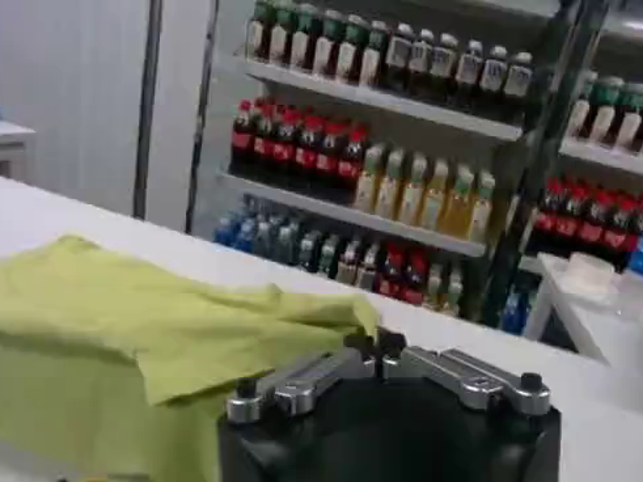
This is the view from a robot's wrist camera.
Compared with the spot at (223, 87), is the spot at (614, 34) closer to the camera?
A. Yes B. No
A.
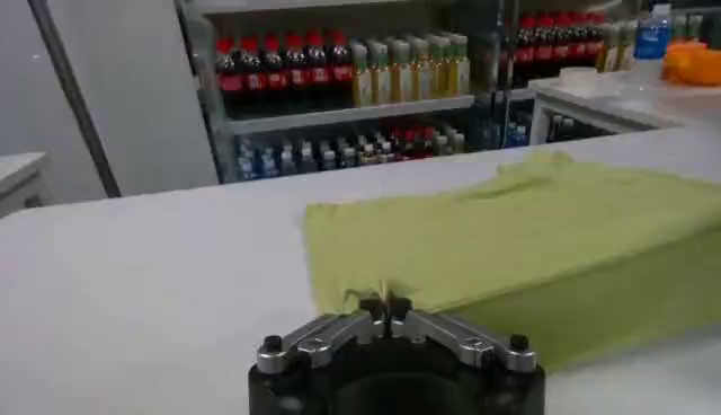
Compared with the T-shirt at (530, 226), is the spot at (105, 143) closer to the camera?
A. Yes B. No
B.
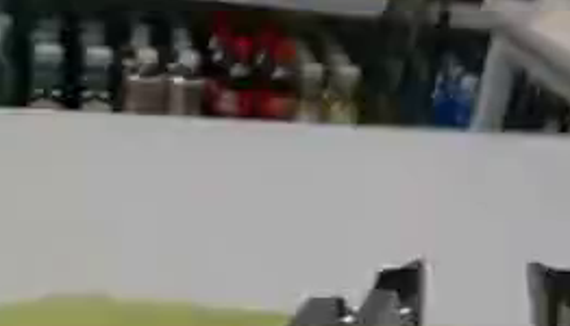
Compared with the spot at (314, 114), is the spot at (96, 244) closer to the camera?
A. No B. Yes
B.
